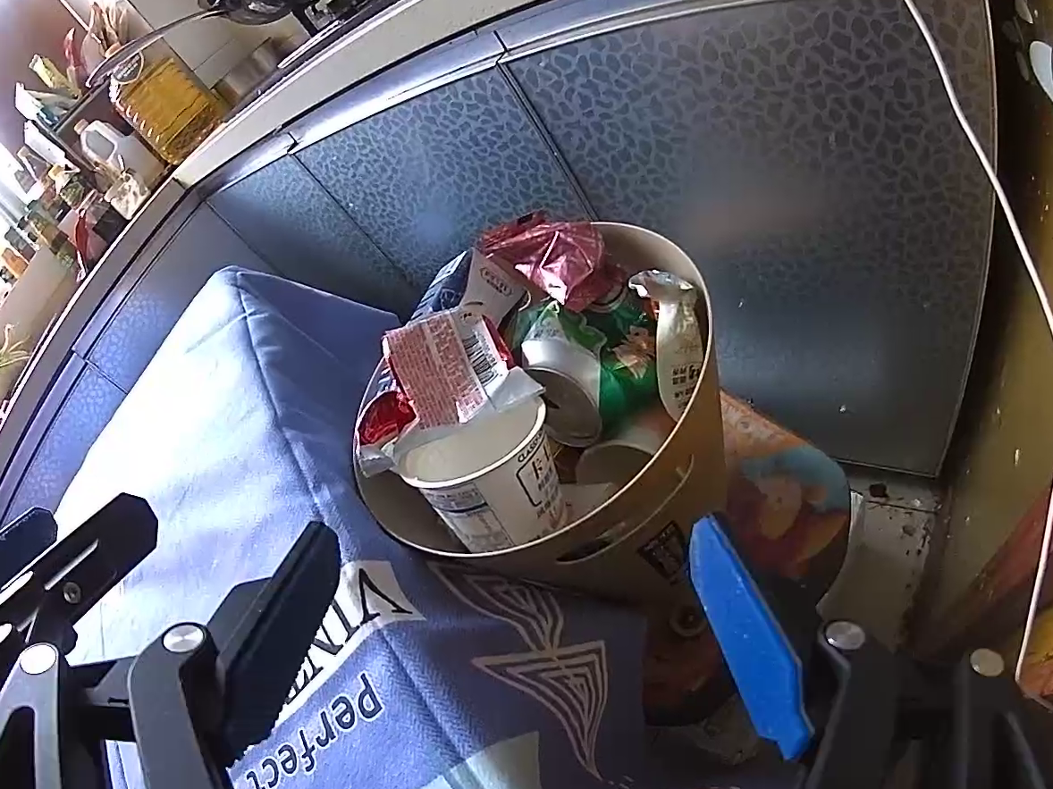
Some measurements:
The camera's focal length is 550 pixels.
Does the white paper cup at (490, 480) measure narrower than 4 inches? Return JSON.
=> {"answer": true}
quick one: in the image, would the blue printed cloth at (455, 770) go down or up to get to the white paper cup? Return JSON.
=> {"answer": "up"}
